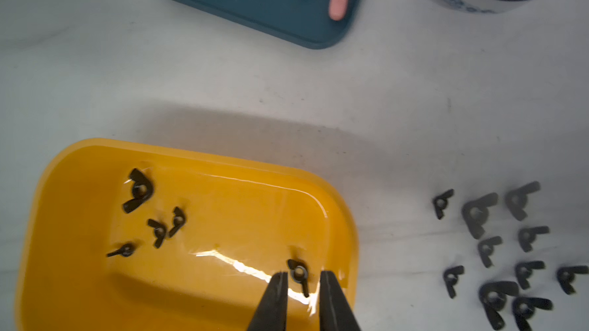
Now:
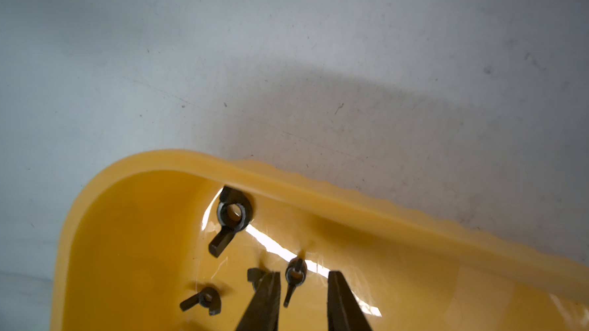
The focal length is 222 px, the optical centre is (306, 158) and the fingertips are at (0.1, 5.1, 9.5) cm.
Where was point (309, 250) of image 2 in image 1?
[187, 206]
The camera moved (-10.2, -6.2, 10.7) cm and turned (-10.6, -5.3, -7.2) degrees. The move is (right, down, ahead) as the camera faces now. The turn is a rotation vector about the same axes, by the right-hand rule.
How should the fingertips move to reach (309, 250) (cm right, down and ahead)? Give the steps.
In image 1: (187, 206)
Lens distortion: small
With the camera's turn undone = (187, 206) rotated by (10.6, 5.3, 7.2) degrees = (212, 150)
Disparity in y = 150 − 250 = -100 px
Pixels from centre = 150 − 158 = -8 px
Depth = (focal length × move down − pixels from centre × move ahead) ÷ disparity = (222 × (-6.2) − (-8) × 10.7) ÷ (-100) = (-1376.4 − (-85.6)) ÷ (-100) = -1290.8 ÷ (-100) = 12.9 cm
Right of the camera ≈ 0.2 cm
Down from the camera ≈ 5.0 cm
From the fingertips = (right, down, depth) − fingertips = (0.2, 5.0, 12.9) − (0.1, 5.1, 9.5) = (0.1, -0.1, 3.4) cm
Would closing now pinch that exact spot? no
